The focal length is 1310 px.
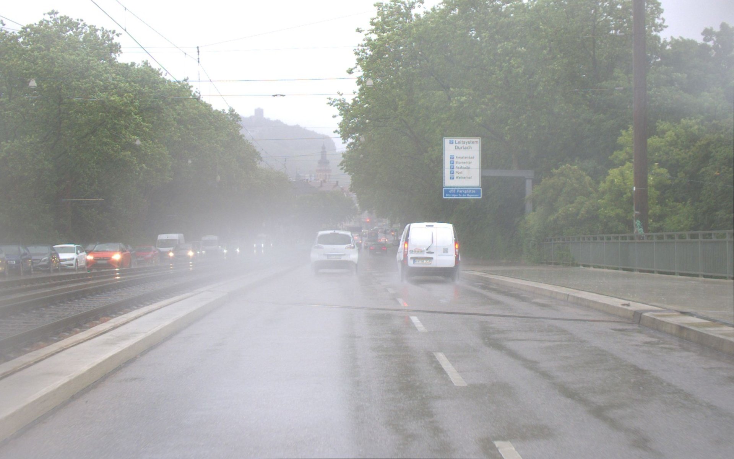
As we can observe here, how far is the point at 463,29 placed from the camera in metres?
66.2

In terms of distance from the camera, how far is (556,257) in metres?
57.8

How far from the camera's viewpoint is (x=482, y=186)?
218ft

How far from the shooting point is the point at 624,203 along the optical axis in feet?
172

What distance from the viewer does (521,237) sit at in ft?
226

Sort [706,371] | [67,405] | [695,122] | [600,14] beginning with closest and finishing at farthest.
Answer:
1. [67,405]
2. [706,371]
3. [695,122]
4. [600,14]

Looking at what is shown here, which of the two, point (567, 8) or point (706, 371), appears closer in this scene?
point (706, 371)

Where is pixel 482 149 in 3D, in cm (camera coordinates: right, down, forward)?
(596, -380, 6634)

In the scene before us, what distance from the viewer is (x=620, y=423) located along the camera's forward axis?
9.71m

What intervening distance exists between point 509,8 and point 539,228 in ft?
39.2

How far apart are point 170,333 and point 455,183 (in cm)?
5076

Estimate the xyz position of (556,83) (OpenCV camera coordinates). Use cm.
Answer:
(961, -707, 6574)

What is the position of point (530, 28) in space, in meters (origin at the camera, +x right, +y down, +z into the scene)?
(8.34, -9.78, 65.78)

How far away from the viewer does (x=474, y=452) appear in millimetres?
8396

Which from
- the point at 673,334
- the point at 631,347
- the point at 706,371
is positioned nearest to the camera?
the point at 706,371

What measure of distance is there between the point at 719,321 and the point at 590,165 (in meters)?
42.5

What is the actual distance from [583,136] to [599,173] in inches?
520

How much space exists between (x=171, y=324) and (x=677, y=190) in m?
40.2

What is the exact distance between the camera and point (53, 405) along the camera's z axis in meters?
9.68

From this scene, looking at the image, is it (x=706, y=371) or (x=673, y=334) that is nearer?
(x=706, y=371)

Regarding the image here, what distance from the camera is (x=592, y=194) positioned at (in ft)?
171

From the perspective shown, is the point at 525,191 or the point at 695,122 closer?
the point at 695,122

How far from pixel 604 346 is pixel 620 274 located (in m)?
29.5
